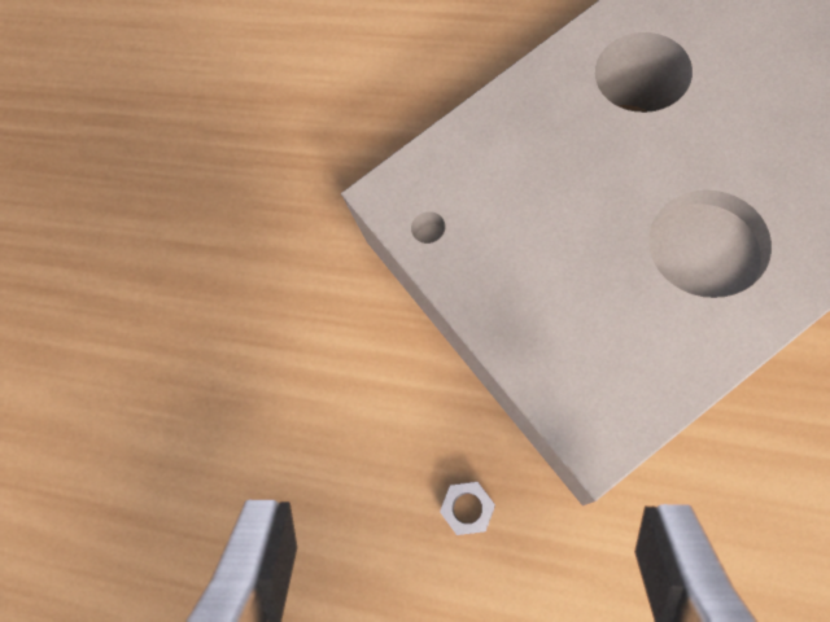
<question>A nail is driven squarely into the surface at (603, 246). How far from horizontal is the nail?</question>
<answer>about 90°</answer>
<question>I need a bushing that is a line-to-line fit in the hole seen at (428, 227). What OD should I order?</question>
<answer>about 1.1 cm</answer>
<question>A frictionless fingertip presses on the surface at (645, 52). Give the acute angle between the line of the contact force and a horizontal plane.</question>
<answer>about 0°</answer>
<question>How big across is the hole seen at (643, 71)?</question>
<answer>about 3.1 cm</answer>
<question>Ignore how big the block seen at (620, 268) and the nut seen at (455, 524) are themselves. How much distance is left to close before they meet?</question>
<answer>about 2.3 cm</answer>
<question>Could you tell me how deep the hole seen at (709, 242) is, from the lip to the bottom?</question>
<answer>about 1.0 cm</answer>
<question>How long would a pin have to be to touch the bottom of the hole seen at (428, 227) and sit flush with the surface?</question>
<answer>about 1.0 cm</answer>
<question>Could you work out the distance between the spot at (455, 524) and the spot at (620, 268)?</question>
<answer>about 9.9 cm</answer>
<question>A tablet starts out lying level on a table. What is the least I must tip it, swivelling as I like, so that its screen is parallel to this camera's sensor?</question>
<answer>about 19°</answer>
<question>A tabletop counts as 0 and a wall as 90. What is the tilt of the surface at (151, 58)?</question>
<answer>about 0°</answer>
